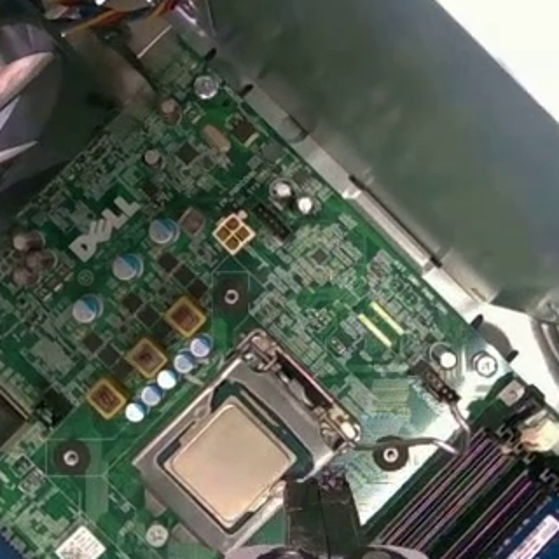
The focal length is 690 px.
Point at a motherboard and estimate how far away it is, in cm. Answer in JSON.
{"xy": [193, 332], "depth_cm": 22.4}
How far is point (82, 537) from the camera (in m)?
0.228
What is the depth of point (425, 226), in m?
0.213
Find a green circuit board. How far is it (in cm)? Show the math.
Location: (297, 269)
Opposite edges: (0, 531), (351, 208)
Span in pixels = √((351 − 0)² + (531 − 208)²) = 477 px
Real span ≈ 15.9 cm
Depth = focal length × real span ÷ span in pixels = 690 × 15.9 ÷ 477 = 23.0 cm
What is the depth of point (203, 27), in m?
0.239
